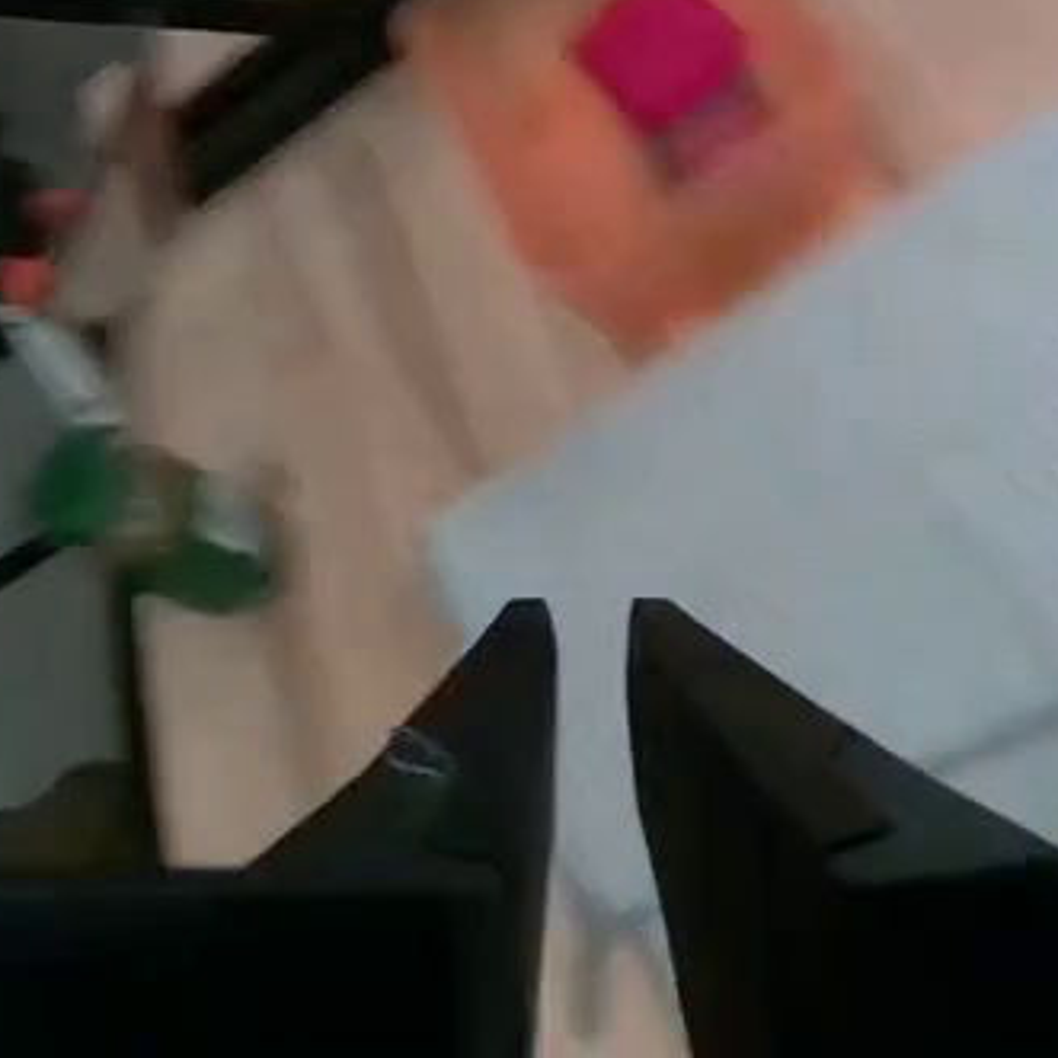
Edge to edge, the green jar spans 5.1 cm.
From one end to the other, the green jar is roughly 10.6 cm.
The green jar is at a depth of 38.0 cm.
